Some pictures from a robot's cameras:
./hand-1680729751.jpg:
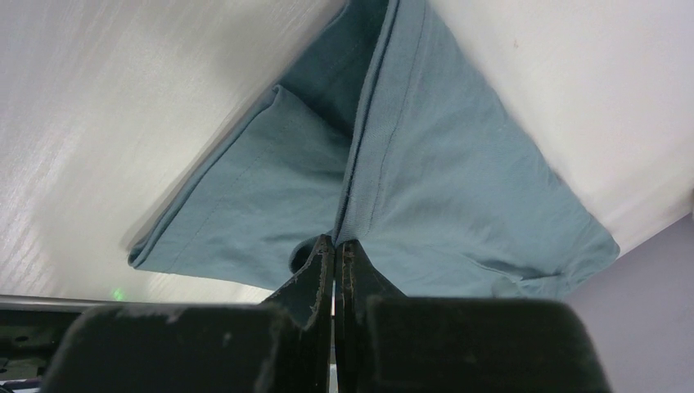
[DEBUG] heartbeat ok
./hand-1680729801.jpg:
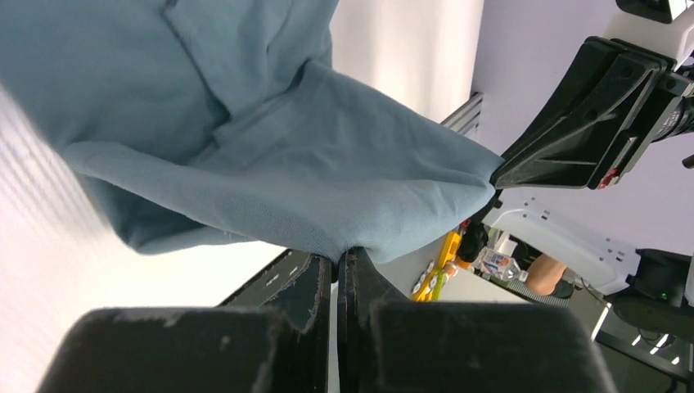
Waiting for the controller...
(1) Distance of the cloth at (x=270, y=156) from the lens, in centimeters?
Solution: 26.3 cm.
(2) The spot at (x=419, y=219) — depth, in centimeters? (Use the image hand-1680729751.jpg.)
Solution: 29.9 cm.
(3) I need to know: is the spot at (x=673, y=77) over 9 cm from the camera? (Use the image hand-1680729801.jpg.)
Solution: Yep.
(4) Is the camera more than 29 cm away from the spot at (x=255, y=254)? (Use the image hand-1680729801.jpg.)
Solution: Yep.
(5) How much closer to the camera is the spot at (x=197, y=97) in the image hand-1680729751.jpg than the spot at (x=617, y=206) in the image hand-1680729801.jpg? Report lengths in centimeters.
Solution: 55.7 cm.
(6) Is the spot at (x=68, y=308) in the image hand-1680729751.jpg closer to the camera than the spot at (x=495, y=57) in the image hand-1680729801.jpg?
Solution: Yep.
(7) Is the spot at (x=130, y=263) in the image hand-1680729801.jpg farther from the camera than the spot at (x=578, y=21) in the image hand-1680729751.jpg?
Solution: Yep.
